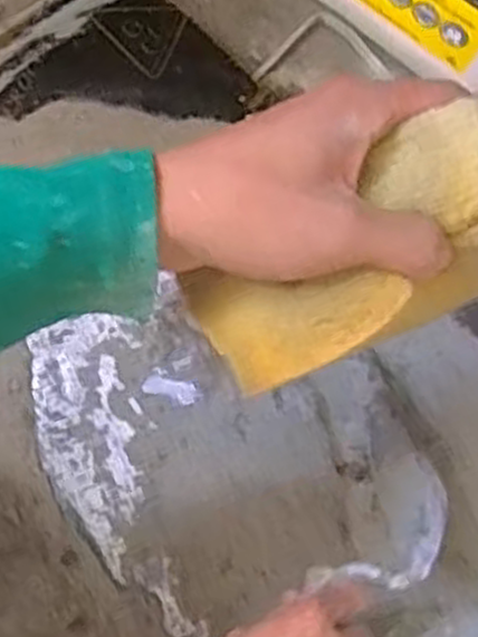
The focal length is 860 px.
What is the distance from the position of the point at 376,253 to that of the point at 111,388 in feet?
1.263

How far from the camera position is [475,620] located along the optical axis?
62.9cm

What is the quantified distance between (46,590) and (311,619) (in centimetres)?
19.9

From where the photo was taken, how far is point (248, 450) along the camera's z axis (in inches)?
25.63

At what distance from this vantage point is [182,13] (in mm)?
776

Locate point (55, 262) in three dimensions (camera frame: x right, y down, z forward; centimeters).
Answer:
(-6.4, -2.0, 29.5)

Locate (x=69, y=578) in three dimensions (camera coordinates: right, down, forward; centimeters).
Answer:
(-11.5, 17.5, 59.0)

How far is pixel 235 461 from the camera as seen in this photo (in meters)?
0.649

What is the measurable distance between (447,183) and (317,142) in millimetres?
49

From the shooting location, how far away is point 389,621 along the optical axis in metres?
0.637

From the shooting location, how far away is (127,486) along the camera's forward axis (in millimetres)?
636

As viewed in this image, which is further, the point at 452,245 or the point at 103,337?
the point at 103,337

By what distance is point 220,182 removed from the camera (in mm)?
293

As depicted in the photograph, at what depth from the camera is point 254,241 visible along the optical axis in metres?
0.295

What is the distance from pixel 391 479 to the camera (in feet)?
1.956

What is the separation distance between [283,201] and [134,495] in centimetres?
39.3

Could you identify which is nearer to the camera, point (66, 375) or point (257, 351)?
point (257, 351)

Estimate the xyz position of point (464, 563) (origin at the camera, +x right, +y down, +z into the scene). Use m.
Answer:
(0.156, 0.171, 0.645)

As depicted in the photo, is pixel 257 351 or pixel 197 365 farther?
pixel 197 365

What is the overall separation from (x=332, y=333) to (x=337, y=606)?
0.259m

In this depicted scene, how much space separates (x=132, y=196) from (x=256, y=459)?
1.283 ft
